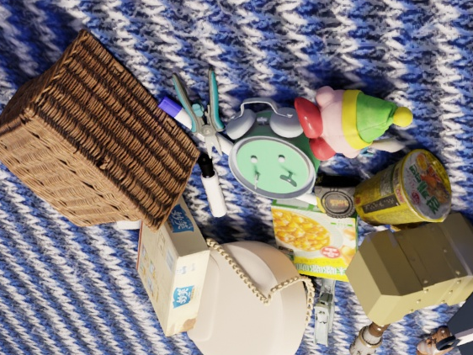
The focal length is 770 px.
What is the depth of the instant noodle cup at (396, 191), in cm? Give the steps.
Endpoints: (353, 193), (451, 193)
Physical size ≈ 13.3 cm
Apparent size = 451 − 353 = 98 px
Distance = focal length × physical size ÷ apparent size = 770 × 13.3 ÷ 98 = 104.5 cm
